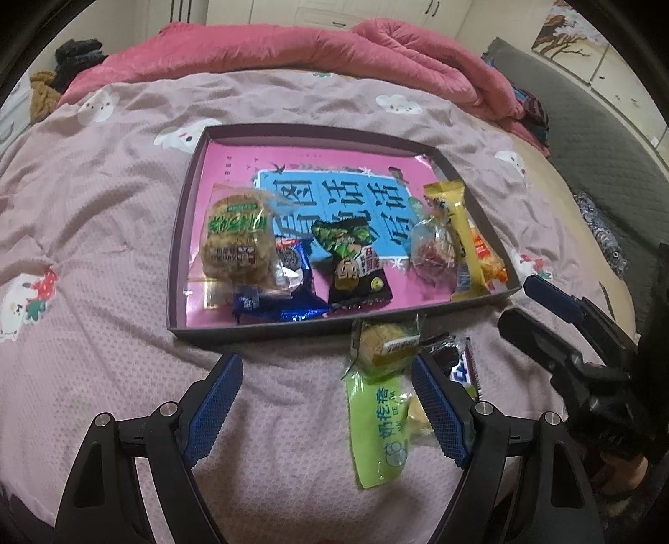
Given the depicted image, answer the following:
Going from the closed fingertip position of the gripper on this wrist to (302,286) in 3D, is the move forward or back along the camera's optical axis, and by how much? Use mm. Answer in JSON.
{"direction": "forward", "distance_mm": 27}

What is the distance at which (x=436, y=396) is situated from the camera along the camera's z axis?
8.5 centimetres

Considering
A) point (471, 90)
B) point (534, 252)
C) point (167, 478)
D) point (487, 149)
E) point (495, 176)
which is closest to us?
point (167, 478)

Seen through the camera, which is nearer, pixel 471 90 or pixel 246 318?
pixel 246 318

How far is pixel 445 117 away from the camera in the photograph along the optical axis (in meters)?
0.409

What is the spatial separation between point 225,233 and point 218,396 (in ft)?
0.285

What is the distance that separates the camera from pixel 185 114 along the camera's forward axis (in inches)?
9.81

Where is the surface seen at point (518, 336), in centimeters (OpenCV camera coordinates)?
(9.9, 2.6, 10.7)

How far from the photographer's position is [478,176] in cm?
31.2

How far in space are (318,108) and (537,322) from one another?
375 mm

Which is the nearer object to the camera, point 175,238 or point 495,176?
point 175,238

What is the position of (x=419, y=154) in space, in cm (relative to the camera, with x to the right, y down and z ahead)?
(12.4, -18.3, 30.8)

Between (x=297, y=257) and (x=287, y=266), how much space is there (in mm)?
12

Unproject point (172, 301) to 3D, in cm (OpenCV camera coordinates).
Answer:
(-9.4, 0.9, 13.4)

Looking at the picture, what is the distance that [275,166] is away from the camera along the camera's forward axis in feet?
0.808

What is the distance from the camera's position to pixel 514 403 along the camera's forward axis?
17.4 centimetres

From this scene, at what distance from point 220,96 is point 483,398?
49.8 centimetres

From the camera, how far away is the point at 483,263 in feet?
0.705

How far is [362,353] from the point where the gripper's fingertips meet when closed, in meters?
0.036

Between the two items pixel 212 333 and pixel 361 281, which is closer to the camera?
pixel 212 333

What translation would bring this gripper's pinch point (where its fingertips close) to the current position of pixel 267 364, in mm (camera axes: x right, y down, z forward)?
(-39, 14, 24)

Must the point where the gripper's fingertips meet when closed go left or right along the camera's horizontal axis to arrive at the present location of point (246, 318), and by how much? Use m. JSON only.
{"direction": "left", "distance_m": 0.049}

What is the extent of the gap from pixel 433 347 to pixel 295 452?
0.375 feet

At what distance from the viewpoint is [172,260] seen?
144 mm

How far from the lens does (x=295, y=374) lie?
0.516 ft

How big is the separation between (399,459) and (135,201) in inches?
12.06

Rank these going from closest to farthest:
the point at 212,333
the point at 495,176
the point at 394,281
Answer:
1. the point at 212,333
2. the point at 394,281
3. the point at 495,176
